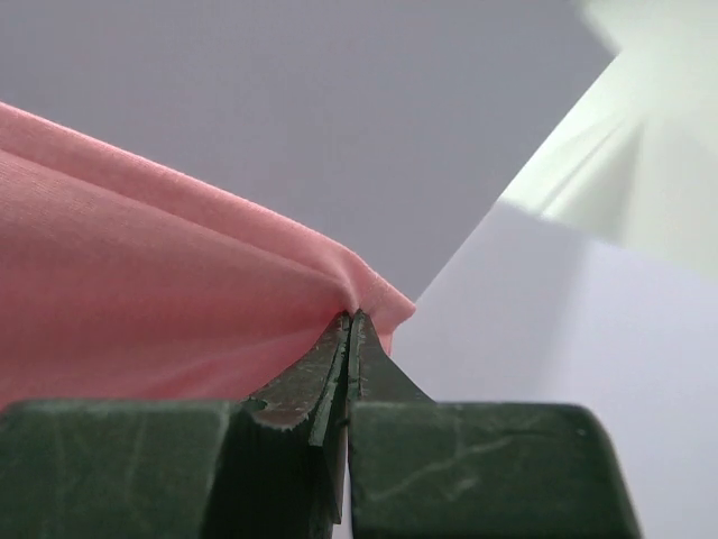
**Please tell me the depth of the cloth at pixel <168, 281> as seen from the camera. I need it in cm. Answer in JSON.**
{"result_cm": 14.5}

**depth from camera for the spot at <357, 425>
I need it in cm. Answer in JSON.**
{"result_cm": 3.3}

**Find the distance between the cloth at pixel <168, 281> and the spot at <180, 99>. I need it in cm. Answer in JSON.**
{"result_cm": 56.0}

